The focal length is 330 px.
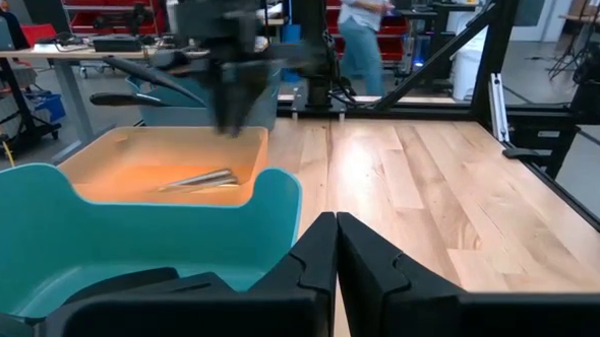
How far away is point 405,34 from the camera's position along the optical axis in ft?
13.271

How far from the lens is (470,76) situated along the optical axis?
141.01 inches

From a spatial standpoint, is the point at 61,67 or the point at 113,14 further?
the point at 113,14

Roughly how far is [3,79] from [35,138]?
1.585 ft

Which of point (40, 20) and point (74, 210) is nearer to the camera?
point (74, 210)

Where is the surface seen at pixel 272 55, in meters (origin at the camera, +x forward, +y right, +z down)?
(0.354, -0.030, -0.121)

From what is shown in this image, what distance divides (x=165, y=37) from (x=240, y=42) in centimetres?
233.0

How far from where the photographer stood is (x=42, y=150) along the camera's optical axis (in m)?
2.677

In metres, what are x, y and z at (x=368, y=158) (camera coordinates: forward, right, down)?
(0.590, 0.123, -0.017)

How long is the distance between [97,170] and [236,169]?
211 millimetres

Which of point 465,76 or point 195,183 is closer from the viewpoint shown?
point 195,183

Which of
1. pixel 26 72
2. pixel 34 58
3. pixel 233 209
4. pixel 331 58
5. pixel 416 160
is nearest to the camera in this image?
pixel 233 209

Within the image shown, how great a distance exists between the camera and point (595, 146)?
2622 mm

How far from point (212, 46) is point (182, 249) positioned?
216 mm

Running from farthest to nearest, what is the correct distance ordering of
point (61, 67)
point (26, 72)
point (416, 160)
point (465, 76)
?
1. point (465, 76)
2. point (26, 72)
3. point (61, 67)
4. point (416, 160)

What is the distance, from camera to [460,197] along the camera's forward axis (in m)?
0.474

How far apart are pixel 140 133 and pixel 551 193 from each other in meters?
0.632

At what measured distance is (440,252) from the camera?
37.4cm

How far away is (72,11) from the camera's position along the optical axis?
4.076 meters

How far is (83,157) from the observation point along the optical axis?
487mm

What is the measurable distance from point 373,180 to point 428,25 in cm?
385.2

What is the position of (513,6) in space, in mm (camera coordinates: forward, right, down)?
(643, 424, -323)

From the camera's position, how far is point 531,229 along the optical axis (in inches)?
16.05
